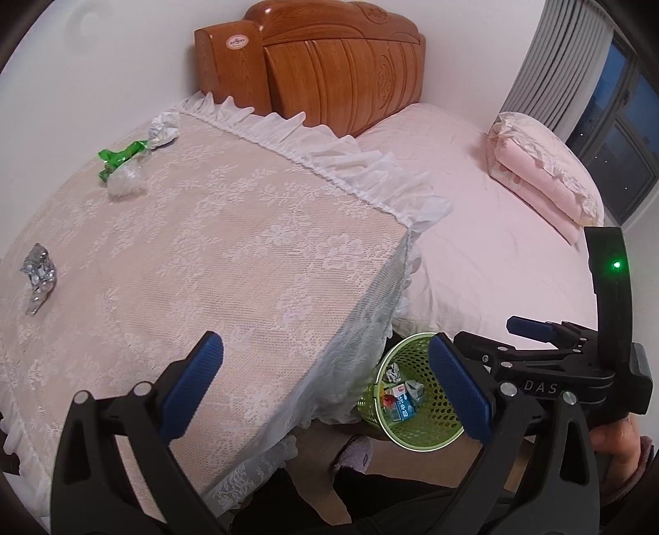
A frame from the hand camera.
depth reading for the green wrapper near (120, 156) = 277 millimetres
distance the green wrapper near (120, 156) to the white crumpled paper near (164, 131) = 95 millimetres
distance camera to the white crumpled paper near (164, 131) = 332 millimetres
Euclidean point (255, 143)–the pink bed near (486, 230) = 808 millimetres
point (239, 104) ↔ the wooden headboard near (329, 61) distance = 341 millimetres
closest between the pink bed near (486, 230) and the wooden headboard near (329, 61) = the wooden headboard
point (255, 143) distance from lens = 353 millimetres
